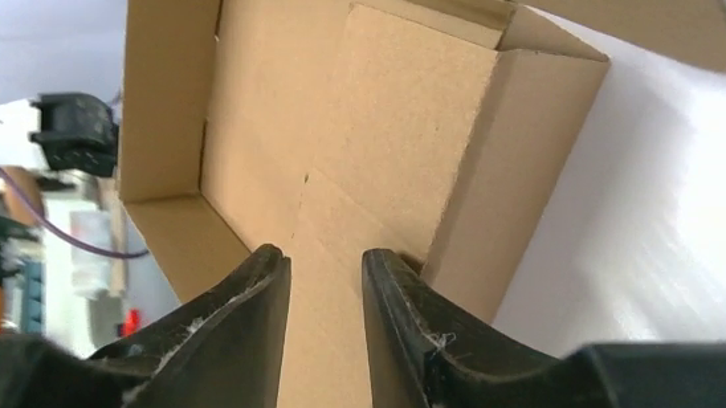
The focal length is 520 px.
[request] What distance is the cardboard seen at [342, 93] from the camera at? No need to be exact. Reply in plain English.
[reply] It's about 162 millimetres away.
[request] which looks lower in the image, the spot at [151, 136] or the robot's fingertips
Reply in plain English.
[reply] In the image, the robot's fingertips appear lower than the spot at [151, 136].
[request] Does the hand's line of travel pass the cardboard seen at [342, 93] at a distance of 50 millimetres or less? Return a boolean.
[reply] true
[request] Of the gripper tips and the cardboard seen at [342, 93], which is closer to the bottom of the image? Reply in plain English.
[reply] The gripper tips are nearer the bottom of the image than the cardboard seen at [342, 93].
